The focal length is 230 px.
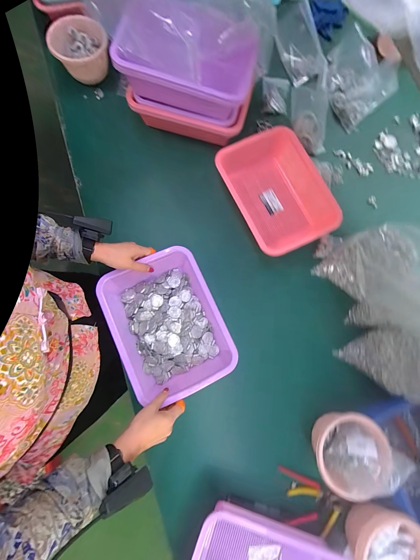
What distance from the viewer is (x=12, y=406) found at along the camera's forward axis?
0.209 meters

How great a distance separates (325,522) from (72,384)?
0.612 meters

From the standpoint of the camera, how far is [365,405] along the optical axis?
526mm

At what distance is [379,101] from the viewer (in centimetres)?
71.9

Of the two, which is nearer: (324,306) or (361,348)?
(361,348)

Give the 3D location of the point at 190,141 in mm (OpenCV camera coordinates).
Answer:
(-57, -401, 670)

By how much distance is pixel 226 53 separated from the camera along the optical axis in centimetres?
56.5

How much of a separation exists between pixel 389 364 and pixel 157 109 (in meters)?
0.818

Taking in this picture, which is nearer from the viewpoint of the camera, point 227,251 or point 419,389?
point 419,389

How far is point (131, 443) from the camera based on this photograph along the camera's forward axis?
39.4 centimetres

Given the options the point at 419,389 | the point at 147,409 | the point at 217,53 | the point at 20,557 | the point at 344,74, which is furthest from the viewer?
the point at 344,74

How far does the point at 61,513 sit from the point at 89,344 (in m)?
0.221

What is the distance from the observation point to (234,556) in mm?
499

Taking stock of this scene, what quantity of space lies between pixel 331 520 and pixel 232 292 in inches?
22.44

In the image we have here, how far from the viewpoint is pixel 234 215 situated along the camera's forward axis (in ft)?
2.285

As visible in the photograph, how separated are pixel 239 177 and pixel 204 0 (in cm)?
37.9

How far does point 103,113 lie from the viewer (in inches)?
27.54

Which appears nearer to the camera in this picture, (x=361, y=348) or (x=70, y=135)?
(x=361, y=348)

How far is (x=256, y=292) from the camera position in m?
0.687

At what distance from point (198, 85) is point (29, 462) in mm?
755

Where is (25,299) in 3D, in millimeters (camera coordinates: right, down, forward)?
(-203, 21, 255)

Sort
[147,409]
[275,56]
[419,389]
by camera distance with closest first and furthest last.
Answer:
[147,409], [419,389], [275,56]

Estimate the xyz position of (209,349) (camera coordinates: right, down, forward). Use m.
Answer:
(-0.002, 0.168, 0.563)
